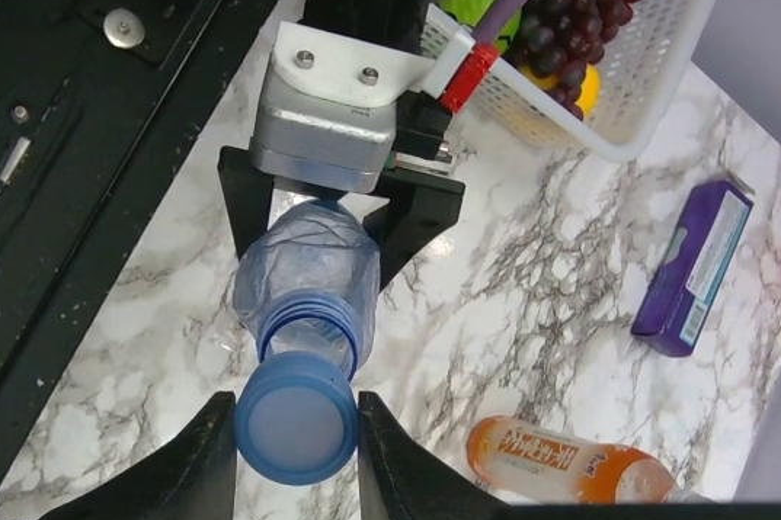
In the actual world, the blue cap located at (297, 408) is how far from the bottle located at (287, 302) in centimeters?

5.4

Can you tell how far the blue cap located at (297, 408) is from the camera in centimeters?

13.9

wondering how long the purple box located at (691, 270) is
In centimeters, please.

20.4

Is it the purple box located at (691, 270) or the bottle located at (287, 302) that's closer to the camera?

bottle

